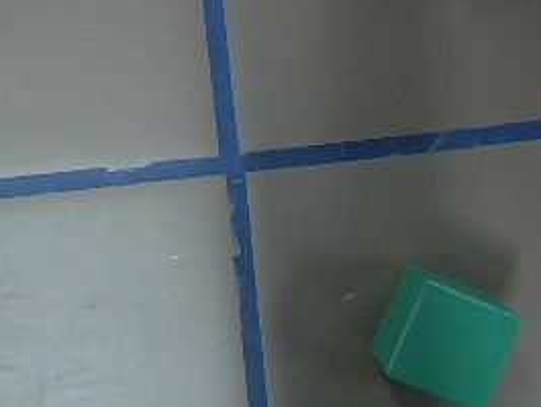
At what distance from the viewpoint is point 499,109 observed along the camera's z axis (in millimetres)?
477

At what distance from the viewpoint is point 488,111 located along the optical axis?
18.78 inches

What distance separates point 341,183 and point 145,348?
0.427 feet

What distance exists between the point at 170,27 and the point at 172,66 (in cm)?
1.9

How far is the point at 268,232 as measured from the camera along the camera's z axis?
47.7cm

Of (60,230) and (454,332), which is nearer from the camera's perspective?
(454,332)

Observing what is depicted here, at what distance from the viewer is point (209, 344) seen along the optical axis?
482 millimetres

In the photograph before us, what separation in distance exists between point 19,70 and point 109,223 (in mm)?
88

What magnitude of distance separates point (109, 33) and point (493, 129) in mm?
197

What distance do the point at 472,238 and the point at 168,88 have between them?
17.0 centimetres

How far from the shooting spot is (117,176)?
470 millimetres

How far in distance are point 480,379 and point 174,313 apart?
15.2cm

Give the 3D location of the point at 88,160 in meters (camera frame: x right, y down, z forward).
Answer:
(-0.091, -0.021, 0.468)

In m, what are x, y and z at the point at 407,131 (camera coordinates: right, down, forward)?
(0.068, -0.036, 0.476)

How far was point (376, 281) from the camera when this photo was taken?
0.483 meters

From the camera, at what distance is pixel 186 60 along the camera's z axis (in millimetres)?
465

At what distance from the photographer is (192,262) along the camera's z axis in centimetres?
47.7

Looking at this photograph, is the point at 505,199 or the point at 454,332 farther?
the point at 505,199

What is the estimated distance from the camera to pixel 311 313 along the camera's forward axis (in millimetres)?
483

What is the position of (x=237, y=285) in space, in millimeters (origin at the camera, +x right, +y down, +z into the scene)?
(-17, 41, 479)
